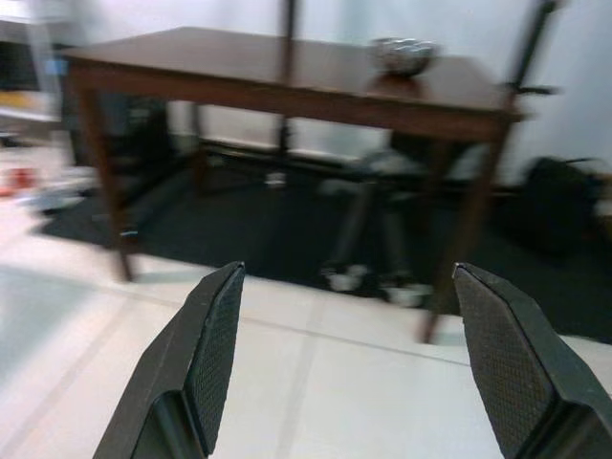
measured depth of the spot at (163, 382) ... 6.8 cm.
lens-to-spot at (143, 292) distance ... 114.7 cm.
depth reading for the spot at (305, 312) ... 113.1 cm.
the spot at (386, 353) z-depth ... 101.9 cm.
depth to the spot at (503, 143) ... 74.8 cm.
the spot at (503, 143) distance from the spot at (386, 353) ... 59.1 cm.
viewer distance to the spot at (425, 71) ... 99.7 cm.
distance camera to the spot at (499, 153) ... 75.8 cm.
